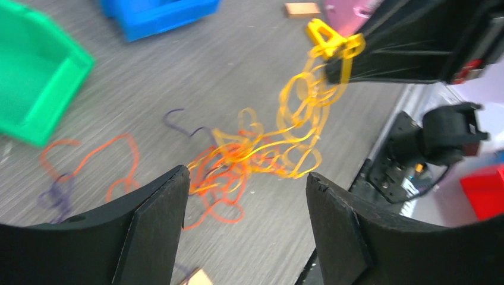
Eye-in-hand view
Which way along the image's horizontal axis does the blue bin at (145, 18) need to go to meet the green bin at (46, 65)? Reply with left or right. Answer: left
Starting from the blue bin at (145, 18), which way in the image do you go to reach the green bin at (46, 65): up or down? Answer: down
